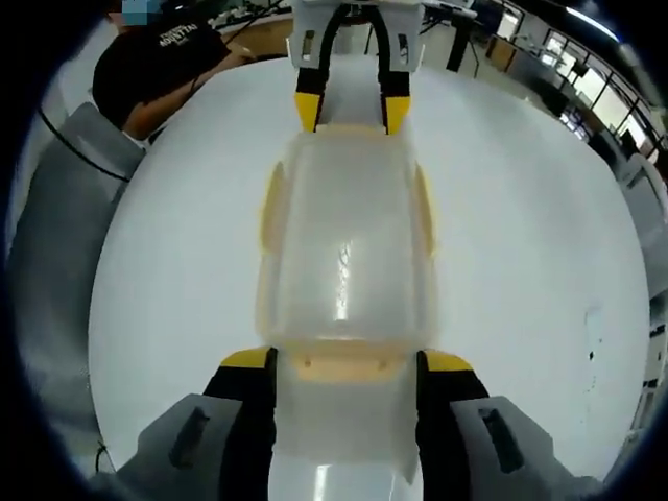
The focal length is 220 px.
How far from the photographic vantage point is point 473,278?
141 millimetres

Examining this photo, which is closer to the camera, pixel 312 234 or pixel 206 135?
pixel 312 234

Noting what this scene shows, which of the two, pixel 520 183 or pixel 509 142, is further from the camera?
pixel 509 142

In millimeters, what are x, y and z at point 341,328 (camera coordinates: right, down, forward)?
(0, 39, 113)

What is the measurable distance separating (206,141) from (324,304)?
0.234m

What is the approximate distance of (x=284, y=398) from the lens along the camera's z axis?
0.114 metres

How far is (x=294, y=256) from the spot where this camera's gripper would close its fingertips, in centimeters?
6.7

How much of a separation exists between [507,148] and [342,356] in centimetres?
29.7

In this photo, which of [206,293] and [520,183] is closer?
[206,293]

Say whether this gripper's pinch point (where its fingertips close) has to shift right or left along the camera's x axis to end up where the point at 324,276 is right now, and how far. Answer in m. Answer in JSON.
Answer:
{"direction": "left", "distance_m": 0.021}

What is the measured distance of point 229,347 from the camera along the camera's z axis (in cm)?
12.6

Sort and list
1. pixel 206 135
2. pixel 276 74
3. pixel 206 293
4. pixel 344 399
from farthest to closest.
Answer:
pixel 276 74, pixel 206 135, pixel 206 293, pixel 344 399

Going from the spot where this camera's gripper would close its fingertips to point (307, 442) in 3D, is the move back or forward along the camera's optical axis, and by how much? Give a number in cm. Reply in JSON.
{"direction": "back", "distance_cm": 2.4}

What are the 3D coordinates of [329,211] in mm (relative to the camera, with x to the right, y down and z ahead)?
(-8, -27, 139)

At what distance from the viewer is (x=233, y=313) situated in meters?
0.134

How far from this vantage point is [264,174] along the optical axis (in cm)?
17.5

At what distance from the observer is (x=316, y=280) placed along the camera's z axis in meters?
0.123

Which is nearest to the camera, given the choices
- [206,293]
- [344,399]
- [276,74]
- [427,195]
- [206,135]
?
[344,399]

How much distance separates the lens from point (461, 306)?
0.441ft

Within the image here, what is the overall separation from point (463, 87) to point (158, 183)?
1.580ft

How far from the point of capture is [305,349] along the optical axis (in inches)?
4.31

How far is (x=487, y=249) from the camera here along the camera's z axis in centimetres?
14.9

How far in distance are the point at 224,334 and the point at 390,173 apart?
0.538ft

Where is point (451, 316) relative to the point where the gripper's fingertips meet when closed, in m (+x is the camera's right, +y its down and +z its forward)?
(0.062, -0.013, 0.004)

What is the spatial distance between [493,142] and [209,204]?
319mm

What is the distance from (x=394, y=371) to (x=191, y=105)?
1.458 feet

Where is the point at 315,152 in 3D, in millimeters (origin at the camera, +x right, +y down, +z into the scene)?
(-21, -80, 161)
